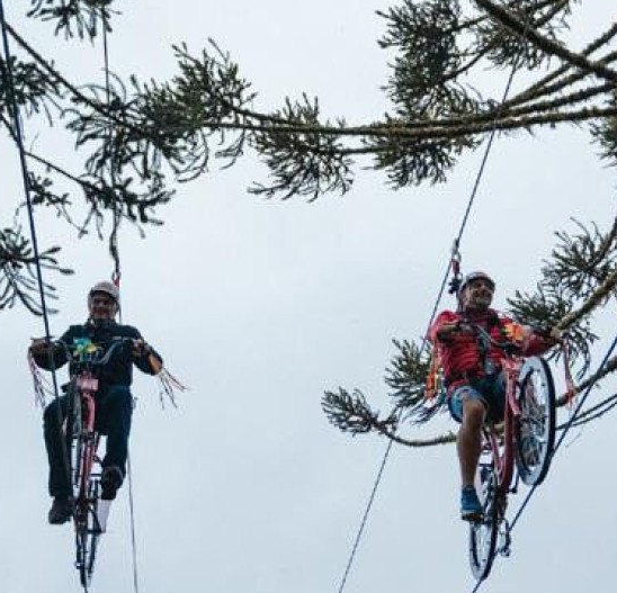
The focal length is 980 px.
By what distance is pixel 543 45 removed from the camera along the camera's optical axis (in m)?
4.85

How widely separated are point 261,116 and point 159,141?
732 millimetres

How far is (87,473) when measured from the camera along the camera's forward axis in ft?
20.6

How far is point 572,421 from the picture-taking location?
5540 mm

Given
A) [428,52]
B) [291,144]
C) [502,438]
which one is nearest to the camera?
[502,438]

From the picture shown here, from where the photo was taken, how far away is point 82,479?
6237 millimetres

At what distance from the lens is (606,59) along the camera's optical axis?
7051mm

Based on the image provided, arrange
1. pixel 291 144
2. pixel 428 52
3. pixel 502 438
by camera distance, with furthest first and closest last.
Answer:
pixel 428 52
pixel 291 144
pixel 502 438

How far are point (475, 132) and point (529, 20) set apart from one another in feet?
7.70

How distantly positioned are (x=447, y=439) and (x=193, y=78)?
3451 millimetres

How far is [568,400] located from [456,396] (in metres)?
0.70

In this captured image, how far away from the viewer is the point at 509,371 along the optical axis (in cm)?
587

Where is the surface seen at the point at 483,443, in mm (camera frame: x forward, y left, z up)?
(6040, -1062, -905)

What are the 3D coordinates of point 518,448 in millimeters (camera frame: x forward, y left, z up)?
(5586, -1177, -861)

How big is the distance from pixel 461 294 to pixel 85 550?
3040 millimetres

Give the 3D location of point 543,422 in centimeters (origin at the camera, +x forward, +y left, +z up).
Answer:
(537, -126, -69)

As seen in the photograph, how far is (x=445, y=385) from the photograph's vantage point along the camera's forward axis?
619cm

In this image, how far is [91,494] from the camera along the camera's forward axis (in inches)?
250

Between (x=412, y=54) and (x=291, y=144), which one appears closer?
(x=291, y=144)

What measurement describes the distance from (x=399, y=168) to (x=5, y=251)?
12.4ft

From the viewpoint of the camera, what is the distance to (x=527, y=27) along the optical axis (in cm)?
488

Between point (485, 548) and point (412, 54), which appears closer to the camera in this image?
point (485, 548)

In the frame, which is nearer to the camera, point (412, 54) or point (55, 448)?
point (55, 448)
